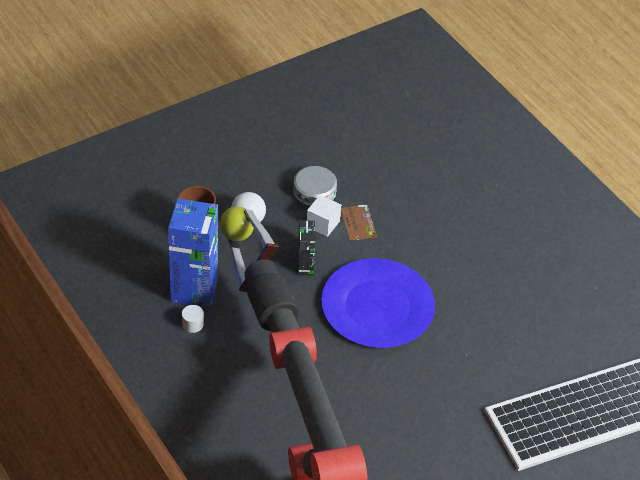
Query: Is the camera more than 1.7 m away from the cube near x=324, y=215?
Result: yes
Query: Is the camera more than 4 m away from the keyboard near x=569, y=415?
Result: no
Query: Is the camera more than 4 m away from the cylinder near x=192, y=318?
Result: no
